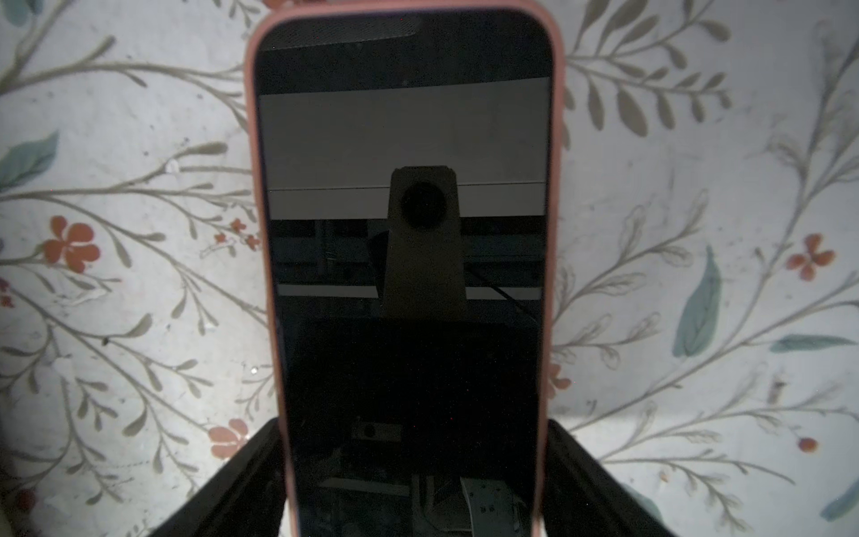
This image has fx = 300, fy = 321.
Question: How much distance separates the camera from the pink phone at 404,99?
1: 3 inches
2: 7 inches
3: 14 inches
Answer: 1

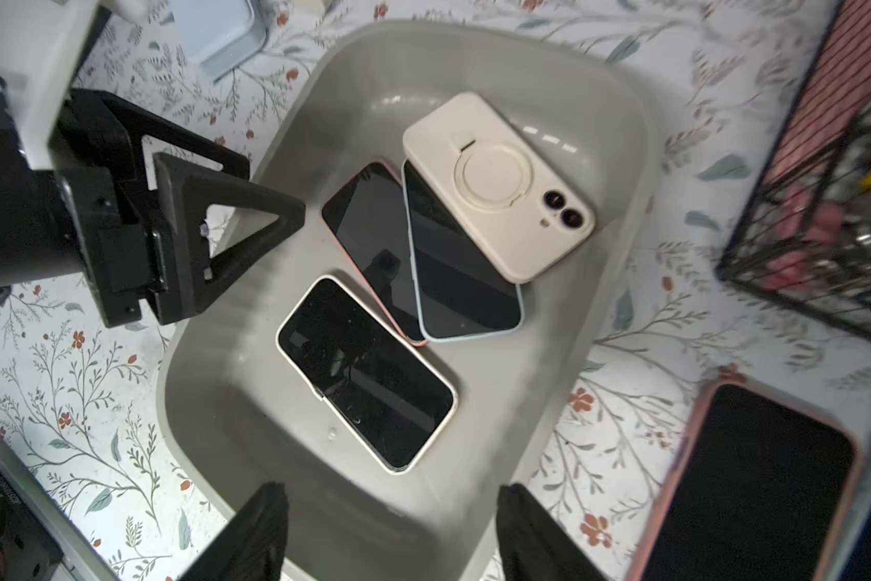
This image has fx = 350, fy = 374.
Question: How much distance separates the camera from the pink-cased phone at 732,379?
1: 9 inches
2: 38 inches
3: 81 inches
4: 18 inches
Answer: 1

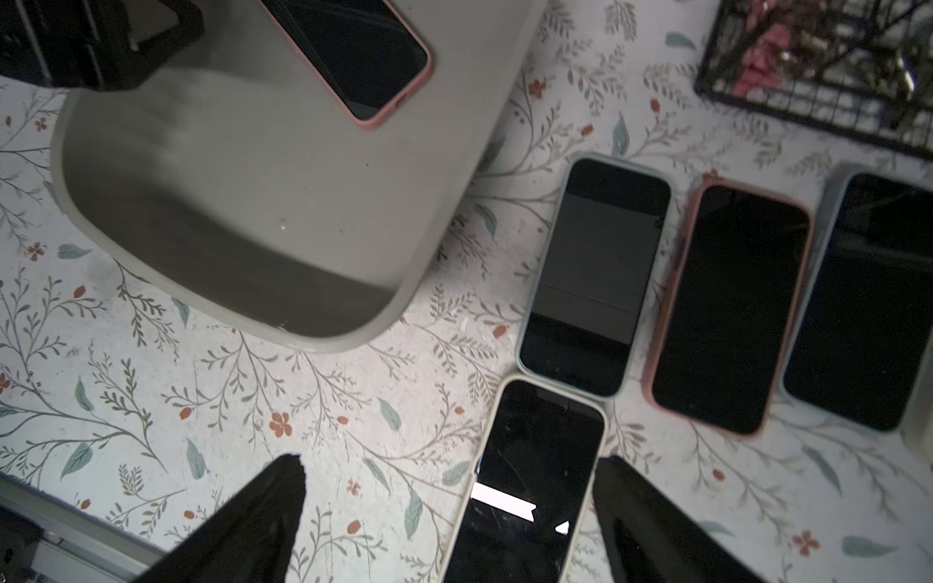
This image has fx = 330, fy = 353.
Question: How much distance separates the camera from the pink-cased phone at 714,180?
1: 9 inches
2: 2 inches
3: 1 inch
4: 5 inches
Answer: 1

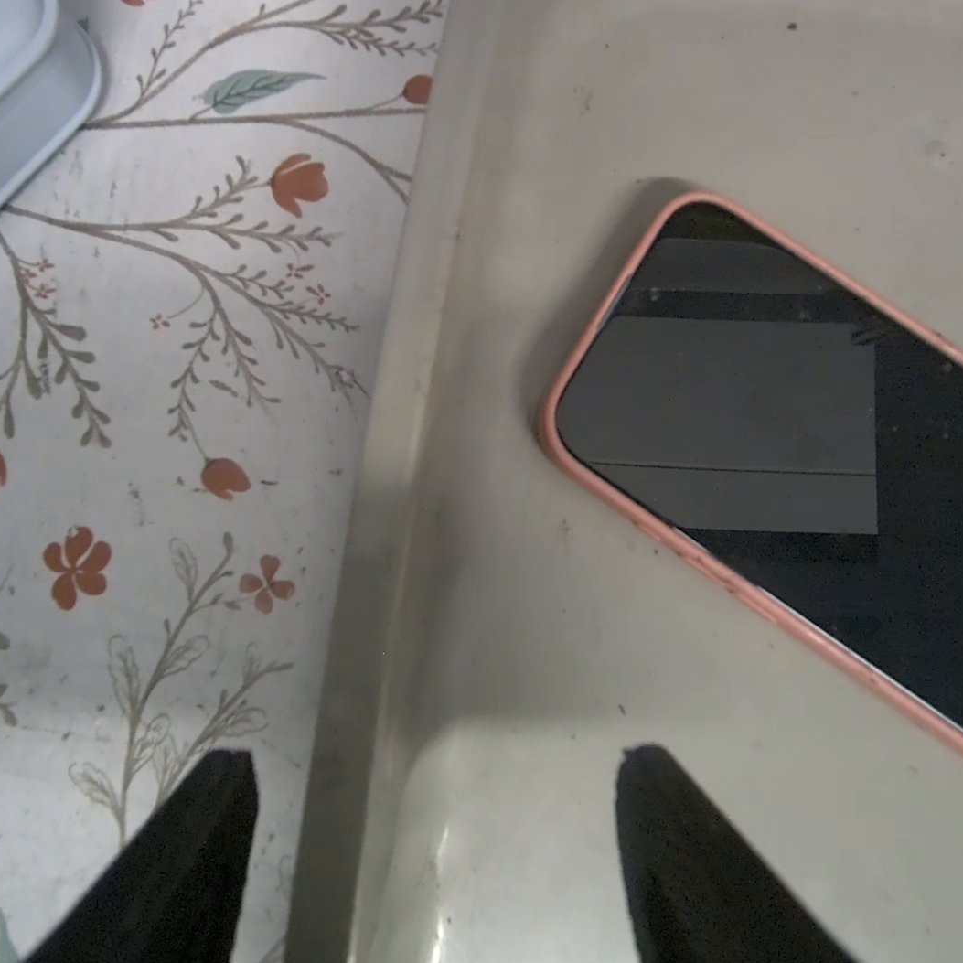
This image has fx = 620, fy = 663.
Question: How much distance separates the camera from the pink-cased phone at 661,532?
1: 8 inches
2: 5 inches
Answer: 2

